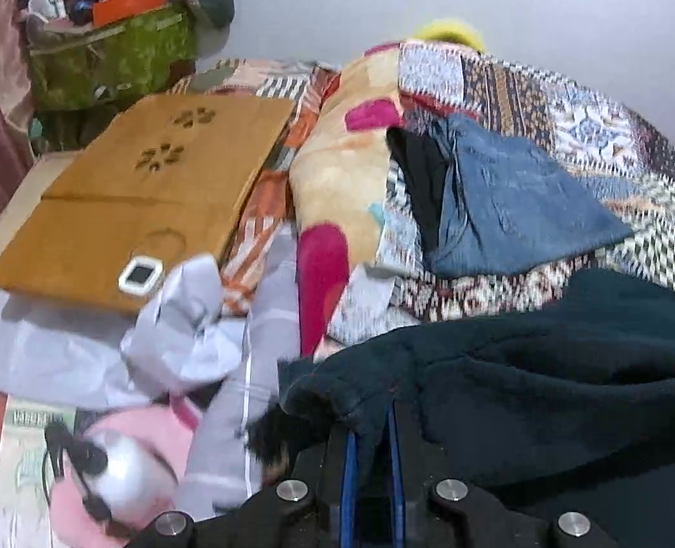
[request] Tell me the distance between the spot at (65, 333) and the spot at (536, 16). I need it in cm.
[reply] about 168.7 cm
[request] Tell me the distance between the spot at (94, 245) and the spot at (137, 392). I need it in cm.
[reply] about 18.5 cm
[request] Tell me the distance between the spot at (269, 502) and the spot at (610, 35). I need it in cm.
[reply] about 180.9 cm
